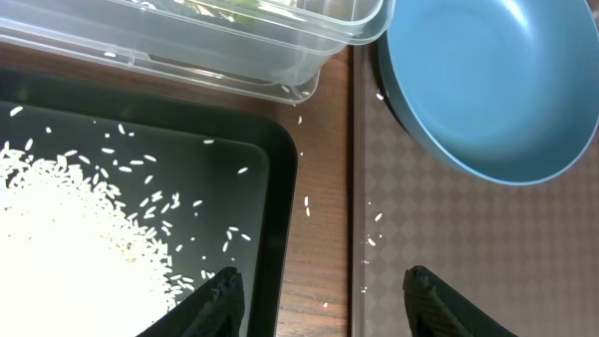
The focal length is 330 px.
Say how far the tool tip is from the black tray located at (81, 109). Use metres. 0.183
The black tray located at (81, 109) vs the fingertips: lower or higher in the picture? higher
